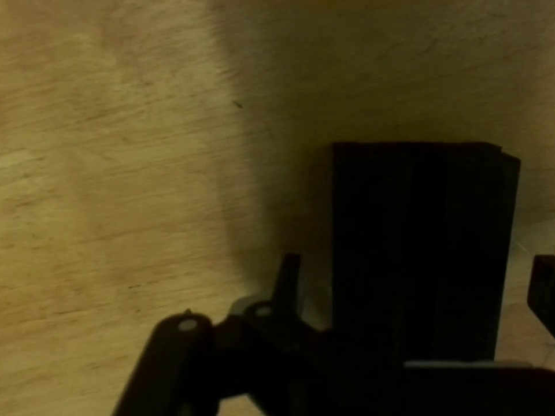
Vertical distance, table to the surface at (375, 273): 30 mm
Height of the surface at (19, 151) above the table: 0 mm
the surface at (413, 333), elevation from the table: 30 mm
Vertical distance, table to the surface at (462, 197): 31 mm
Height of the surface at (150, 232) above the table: 0 mm
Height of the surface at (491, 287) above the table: 32 mm
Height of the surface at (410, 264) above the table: 28 mm
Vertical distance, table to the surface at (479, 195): 31 mm
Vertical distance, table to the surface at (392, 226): 30 mm
